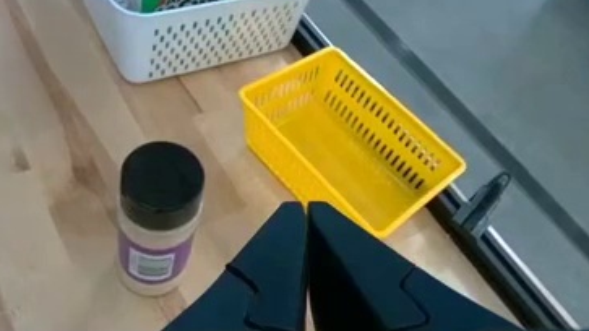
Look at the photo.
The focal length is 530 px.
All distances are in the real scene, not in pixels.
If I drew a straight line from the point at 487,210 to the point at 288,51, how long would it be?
9.1 inches
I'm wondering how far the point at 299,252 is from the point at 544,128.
79.1 inches
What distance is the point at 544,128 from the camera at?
74.4 inches
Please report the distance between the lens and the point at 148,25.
15.2 inches
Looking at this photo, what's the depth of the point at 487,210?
17.1 inches
